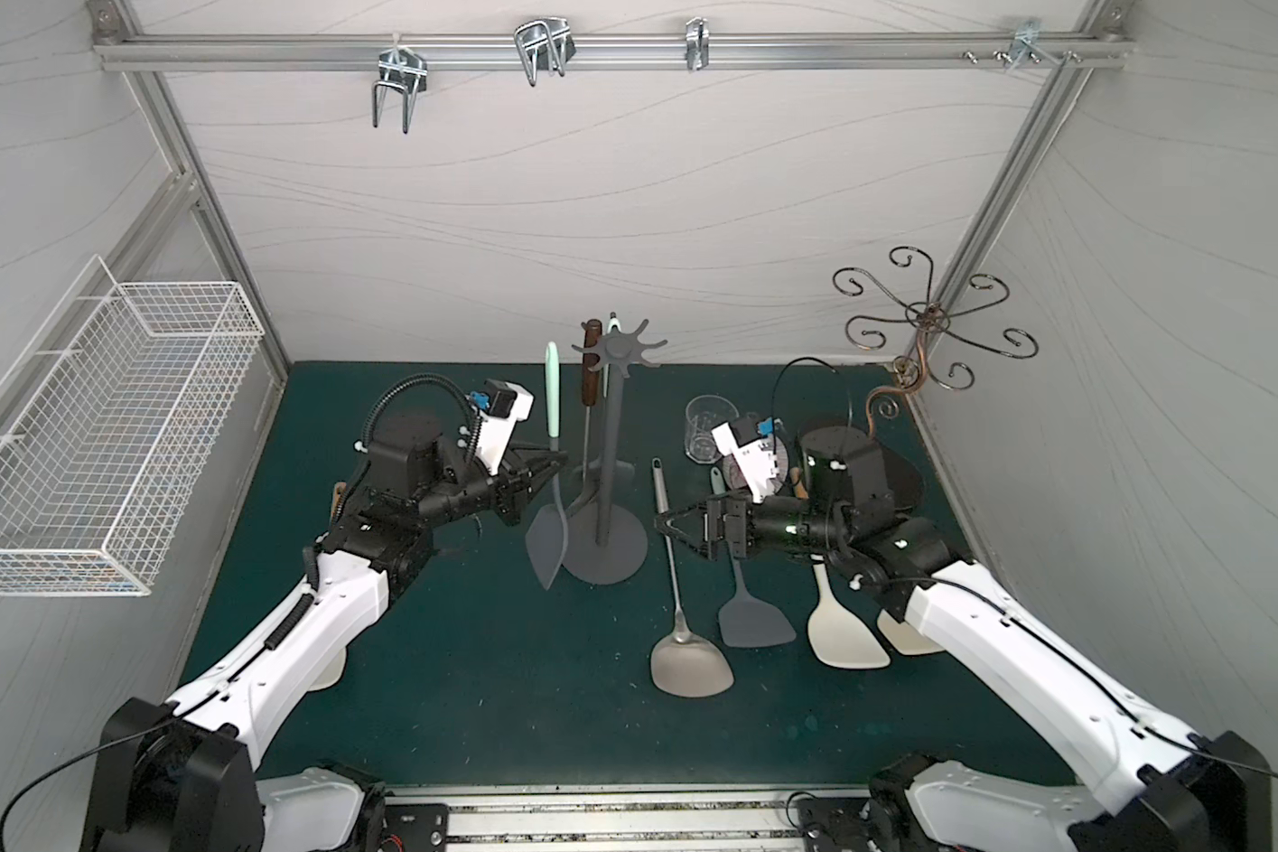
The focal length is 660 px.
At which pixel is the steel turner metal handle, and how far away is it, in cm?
(679, 656), 88.5 cm
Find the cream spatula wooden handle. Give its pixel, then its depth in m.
(839, 637), 0.883 m
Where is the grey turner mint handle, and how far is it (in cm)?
(746, 622), 89.9 cm
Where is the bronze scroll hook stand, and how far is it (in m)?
(935, 320), 0.853 m
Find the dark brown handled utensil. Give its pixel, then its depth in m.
(591, 327), 0.708 m
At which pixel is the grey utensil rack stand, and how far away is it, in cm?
(590, 532), 99.4 cm
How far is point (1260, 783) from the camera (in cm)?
40.4
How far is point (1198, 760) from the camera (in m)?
0.417
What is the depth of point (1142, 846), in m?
0.400
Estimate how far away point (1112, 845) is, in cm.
42.1
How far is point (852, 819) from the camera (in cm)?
76.0
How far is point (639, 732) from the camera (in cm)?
82.9
